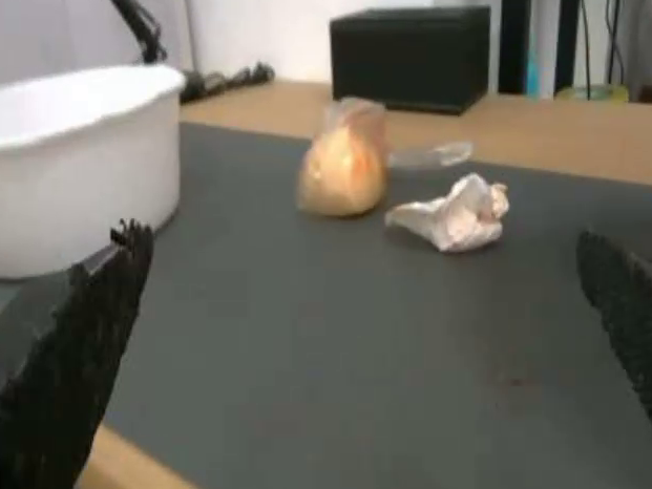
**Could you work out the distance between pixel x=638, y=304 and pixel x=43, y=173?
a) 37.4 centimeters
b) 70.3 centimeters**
a

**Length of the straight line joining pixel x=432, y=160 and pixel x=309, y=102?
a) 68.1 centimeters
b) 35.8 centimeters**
b

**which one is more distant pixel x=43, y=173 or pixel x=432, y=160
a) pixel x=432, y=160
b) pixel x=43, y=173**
a

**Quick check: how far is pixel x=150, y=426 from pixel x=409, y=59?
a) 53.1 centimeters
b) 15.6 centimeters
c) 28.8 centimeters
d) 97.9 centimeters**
a

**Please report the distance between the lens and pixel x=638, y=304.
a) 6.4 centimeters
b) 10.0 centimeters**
b

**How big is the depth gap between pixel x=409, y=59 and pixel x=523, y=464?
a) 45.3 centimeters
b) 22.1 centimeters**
a

